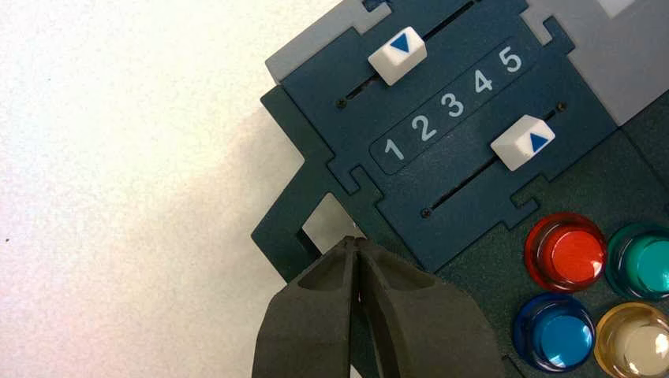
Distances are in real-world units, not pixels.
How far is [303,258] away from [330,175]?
0.104ft

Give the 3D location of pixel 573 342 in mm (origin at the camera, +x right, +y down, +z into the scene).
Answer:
(86, 54, 121)

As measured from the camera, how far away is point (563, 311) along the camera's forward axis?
0.123 meters

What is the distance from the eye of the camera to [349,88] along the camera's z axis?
0.389 ft

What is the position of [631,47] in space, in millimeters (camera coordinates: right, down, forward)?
(109, -53, 124)

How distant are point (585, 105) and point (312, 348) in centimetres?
12.8

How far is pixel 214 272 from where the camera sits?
0.187 meters

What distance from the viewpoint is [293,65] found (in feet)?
0.385

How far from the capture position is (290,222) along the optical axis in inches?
4.82

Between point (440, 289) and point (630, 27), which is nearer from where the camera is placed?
point (440, 289)

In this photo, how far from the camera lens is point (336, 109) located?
0.119m

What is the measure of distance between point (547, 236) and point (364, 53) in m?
0.093

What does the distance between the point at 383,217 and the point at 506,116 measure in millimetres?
58

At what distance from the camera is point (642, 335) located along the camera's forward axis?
0.406ft

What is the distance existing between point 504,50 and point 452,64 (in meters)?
0.020

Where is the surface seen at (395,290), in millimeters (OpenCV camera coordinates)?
(16, 26, 91)

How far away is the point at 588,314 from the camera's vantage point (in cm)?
12.6

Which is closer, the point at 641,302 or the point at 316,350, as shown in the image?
the point at 316,350

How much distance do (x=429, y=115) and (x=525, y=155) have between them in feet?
0.114

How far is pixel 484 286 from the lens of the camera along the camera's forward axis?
12.7 cm

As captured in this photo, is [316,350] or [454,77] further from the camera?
[454,77]
